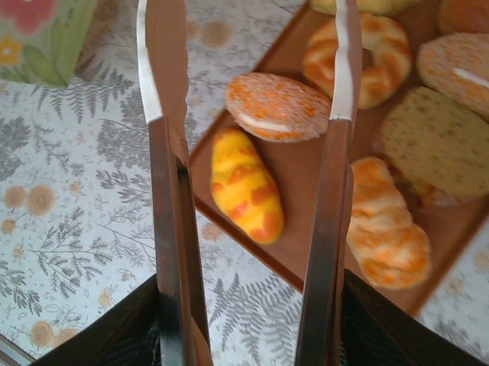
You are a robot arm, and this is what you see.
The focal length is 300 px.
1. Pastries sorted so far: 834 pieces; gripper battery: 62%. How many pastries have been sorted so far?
So far, 834 pieces have been sorted.
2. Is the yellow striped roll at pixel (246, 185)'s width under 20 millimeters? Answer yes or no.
no
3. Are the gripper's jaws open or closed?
The gripper's jaws are open.
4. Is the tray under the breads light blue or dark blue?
Brown
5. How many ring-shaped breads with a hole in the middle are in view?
Just one.
